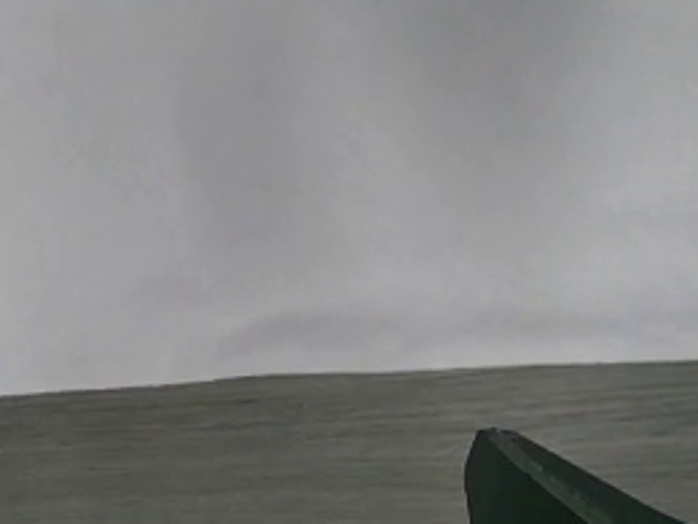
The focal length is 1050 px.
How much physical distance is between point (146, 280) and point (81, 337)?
0.090ft

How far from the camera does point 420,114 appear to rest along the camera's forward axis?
22.7 centimetres

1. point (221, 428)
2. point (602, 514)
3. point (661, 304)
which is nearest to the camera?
point (602, 514)

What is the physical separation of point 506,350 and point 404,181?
0.150 ft

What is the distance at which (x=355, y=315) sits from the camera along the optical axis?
0.823 feet

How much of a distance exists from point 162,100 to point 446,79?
63mm

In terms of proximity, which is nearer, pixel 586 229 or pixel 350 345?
pixel 586 229

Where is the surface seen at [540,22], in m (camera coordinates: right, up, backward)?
(0.036, 0.046, -0.215)

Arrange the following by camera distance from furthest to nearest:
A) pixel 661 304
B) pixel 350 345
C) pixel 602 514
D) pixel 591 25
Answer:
pixel 350 345, pixel 661 304, pixel 591 25, pixel 602 514

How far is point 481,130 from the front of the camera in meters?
0.226

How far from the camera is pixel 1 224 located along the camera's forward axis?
0.260 meters

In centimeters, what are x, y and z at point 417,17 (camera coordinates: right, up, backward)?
(1.3, 4.9, -21.9)

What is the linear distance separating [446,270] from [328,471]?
0.067 m

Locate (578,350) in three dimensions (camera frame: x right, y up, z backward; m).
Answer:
(0.050, -0.020, -0.242)

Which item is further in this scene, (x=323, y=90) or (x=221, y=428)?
(x=221, y=428)

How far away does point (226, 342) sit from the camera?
0.262m

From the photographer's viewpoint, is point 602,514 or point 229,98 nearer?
point 602,514

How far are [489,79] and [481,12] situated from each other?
14 mm

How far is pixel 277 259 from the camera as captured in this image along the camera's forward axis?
24.9 cm

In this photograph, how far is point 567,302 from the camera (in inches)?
9.37

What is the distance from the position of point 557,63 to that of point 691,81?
0.025m

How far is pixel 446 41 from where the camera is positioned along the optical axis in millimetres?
220

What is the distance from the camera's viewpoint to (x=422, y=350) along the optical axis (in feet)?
0.823
